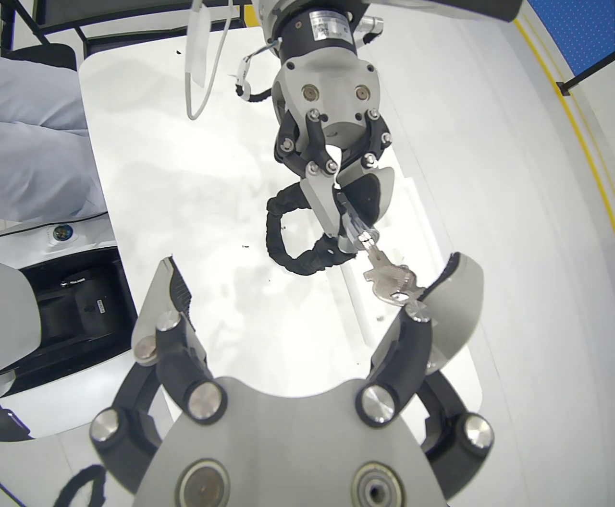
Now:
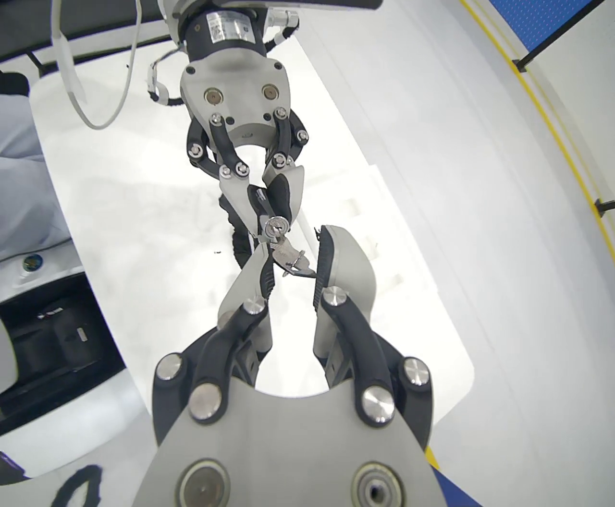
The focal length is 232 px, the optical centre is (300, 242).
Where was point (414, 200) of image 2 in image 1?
[438, 214]
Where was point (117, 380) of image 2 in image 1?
[131, 354]
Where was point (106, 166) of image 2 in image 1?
[151, 149]
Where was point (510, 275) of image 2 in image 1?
[526, 304]
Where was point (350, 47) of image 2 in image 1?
[392, 52]
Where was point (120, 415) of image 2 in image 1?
hidden
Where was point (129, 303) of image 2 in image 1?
hidden
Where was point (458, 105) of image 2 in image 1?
[495, 122]
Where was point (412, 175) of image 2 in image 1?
[439, 189]
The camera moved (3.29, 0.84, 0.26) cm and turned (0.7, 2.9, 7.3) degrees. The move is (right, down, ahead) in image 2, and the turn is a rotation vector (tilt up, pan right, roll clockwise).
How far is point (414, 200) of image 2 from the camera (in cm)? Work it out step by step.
Match in image 1: (438, 214)
Lens distortion: small
With the camera's turn undone = (438, 214) rotated by (-0.7, -2.9, -7.3) degrees = (418, 202)
Shift in x = 418 - 414 = 4 px, too small to triangulate
Depth by eye ≈ 129.9 cm
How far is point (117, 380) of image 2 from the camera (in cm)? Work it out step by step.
Match in image 1: (131, 354)
Lens distortion: too large to triangulate
Depth by eye ≈ 55.8 cm
